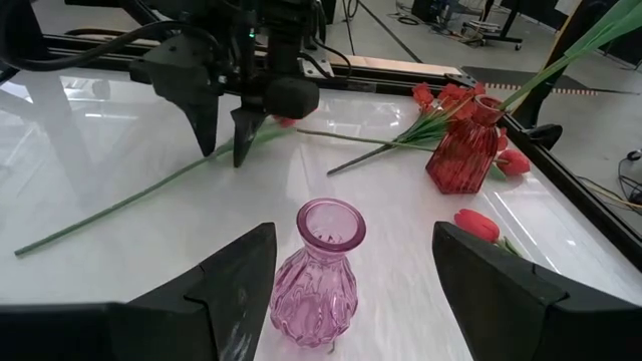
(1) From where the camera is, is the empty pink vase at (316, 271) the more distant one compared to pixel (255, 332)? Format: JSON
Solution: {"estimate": true}
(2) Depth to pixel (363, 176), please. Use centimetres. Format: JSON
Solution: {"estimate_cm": 39}
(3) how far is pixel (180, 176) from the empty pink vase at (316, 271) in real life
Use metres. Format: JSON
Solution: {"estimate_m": 0.22}
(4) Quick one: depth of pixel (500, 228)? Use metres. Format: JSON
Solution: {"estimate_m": 0.36}
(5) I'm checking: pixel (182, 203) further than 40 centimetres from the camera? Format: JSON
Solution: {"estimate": false}
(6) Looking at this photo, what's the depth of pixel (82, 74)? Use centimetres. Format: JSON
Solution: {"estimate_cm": 46}
